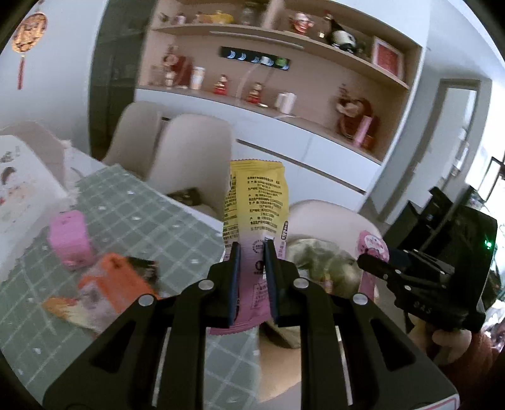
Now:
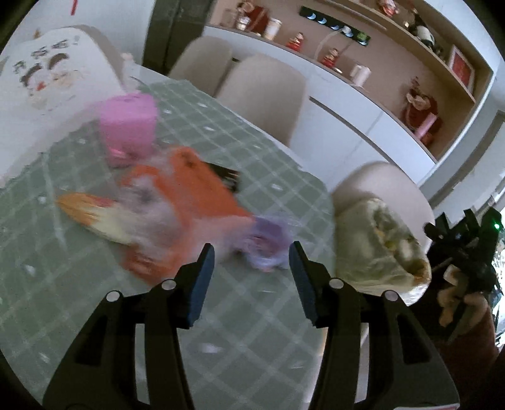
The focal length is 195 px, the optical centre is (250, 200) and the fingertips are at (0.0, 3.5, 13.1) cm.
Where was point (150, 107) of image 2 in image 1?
[80, 227]
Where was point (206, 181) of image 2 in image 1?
[130, 277]
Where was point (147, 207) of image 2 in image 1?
[95, 304]
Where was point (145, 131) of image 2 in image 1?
[82, 245]
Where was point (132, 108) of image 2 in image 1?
[67, 230]
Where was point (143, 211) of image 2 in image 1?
[93, 307]
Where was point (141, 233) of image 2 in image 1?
[95, 323]
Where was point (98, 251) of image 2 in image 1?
[76, 334]
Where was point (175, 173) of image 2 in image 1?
[107, 276]
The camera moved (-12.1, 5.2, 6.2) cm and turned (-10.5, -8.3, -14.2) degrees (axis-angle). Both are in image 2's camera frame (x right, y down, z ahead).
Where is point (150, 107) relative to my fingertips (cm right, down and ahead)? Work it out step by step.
In image 1: (80, 227)
Lens distortion: too large to triangulate
Depth by eye ~ 21.0 cm
Right of the camera ~ -13.2 cm
Down from the camera ~ -12.3 cm
From the fingertips = (right, down, depth) - fingertips = (-13.2, -12.3, 21.0) - (0.0, 3.5, 13.1) = (-13.2, -15.8, 7.9) cm
Would closing now pinch that exact spot? no
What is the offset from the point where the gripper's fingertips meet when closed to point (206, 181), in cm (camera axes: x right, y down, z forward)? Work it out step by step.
In image 1: (130, 277)
Lens distortion: too large to triangulate
Depth by eye ~ 23.1 cm
Right of the camera ~ -5.3 cm
Down from the camera ~ -2.4 cm
From the fingertips = (right, down, depth) - fingertips = (-5.3, -2.4, 23.1) - (0.0, 3.5, 13.1) = (-5.3, -5.9, 10.0) cm
Would closing now pinch that exact spot? no
